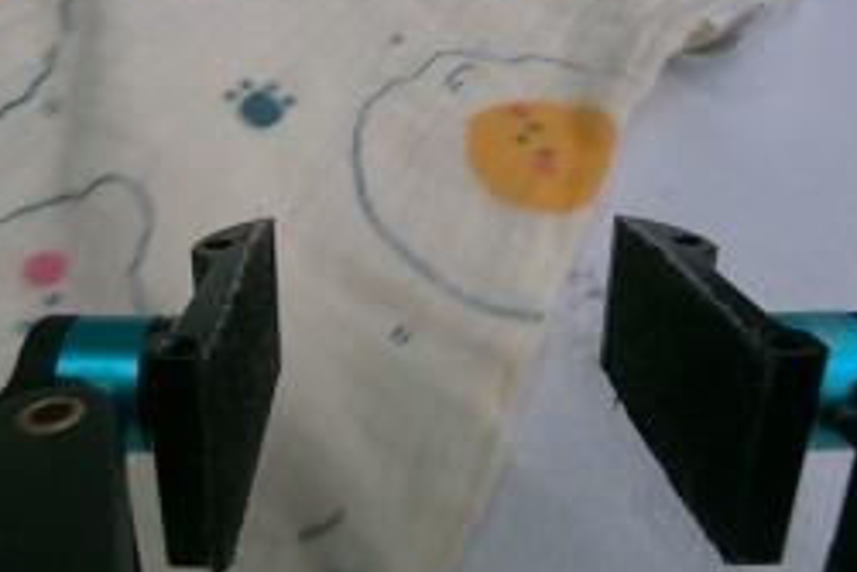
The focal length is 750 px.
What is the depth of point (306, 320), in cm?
14.4
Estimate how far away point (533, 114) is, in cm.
18.0
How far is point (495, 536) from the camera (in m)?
0.123
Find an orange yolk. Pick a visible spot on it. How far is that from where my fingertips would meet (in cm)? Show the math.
Where the fingertips would meet: pixel (424, 292), depth: about 11.2 cm
Orange yolk: pixel (539, 152), depth: about 17.3 cm
Ahead = object depth - fingertip depth = 17.3 - 11.2 = 6.1 cm
Right of the fingertips: about 3.2 cm
Down from the fingertips: about -2.9 cm
Straight-line distance = sqrt(ahead^2 + right^2 + down^2) = sqrt(6.1^2 + 3.2^2 + (-2.9)^2) = 7.5 cm
